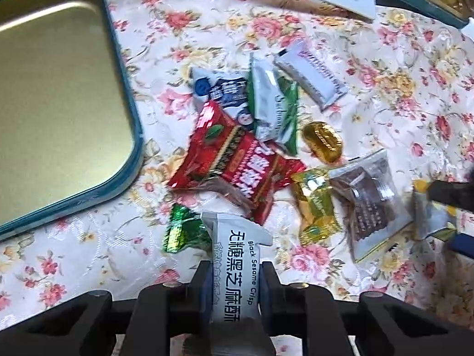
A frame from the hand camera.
Is the width of the gold wrapped sweet small enough for fingers that open to 0.01 metres?
Answer: No
Could you check if the red packet at pixel [236, 162] is to the left or right of the gold wrapped sweet in this image?
Answer: Left
If the white sesame crisp packet at pixel [238, 258] is your reference, is the red packet at pixel [236, 162] up or down in this image?
Answer: Up
one word, left or right: which side of the gold wrapped sweet is the white sesame crisp packet at pixel [238, 258] on in the picture?
Answer: Left
Does sliding the white sesame crisp packet at pixel [238, 258] across to the gold wrapped sweet bring it closer to the camera or take it farther from the camera?
Answer: Farther
in the picture, is the white sesame crisp packet at pixel [238, 258] down or up relative to the gold wrapped sweet?
Answer: Down
The white sesame crisp packet at pixel [238, 258] stays put while the red packet at pixel [236, 162] is moved to it. Is that move closer to the camera or farther from the camera?
Answer: Closer
